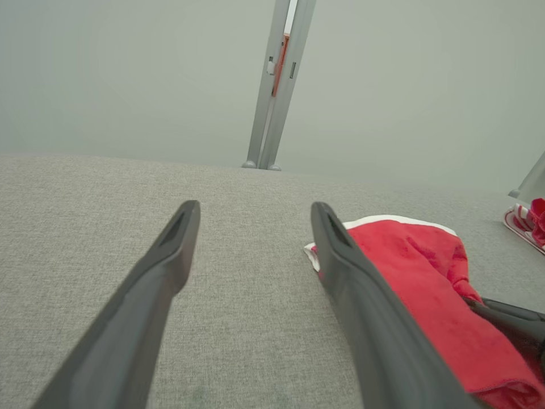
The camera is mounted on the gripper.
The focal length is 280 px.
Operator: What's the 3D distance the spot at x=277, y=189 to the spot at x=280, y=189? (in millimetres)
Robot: Roughly 4 mm.
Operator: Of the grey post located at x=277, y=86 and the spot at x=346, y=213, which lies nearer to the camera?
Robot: The spot at x=346, y=213.
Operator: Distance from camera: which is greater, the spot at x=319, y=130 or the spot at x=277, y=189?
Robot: The spot at x=319, y=130.
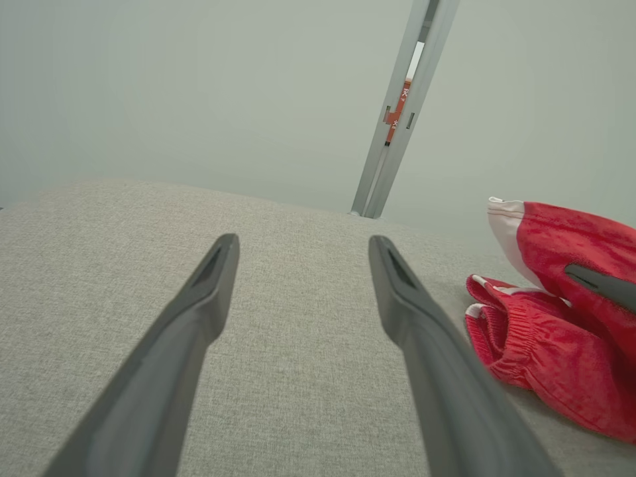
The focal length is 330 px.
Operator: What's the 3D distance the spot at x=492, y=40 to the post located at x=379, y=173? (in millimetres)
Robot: Roughly 345 mm.
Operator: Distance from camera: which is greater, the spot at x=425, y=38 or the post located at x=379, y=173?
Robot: The post located at x=379, y=173.
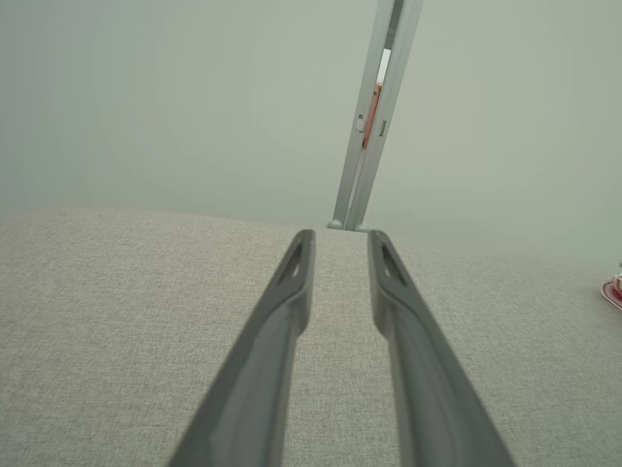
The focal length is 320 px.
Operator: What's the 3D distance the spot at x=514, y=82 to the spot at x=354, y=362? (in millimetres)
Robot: Roughly 735 mm.
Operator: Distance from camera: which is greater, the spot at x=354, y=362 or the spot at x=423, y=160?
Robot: The spot at x=423, y=160.
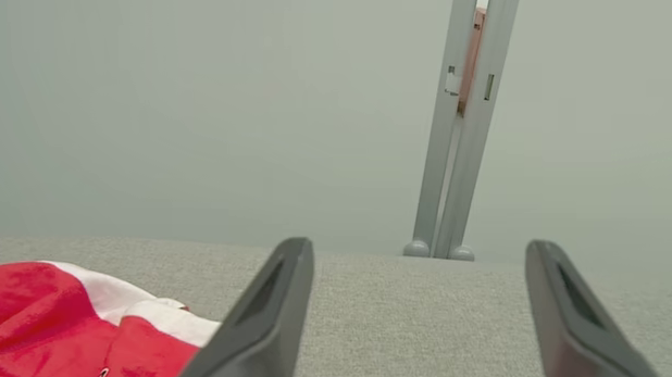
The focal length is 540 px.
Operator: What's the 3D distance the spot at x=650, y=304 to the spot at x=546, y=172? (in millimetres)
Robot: Roughly 359 mm.
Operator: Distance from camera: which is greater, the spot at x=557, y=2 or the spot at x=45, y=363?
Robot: The spot at x=557, y=2.
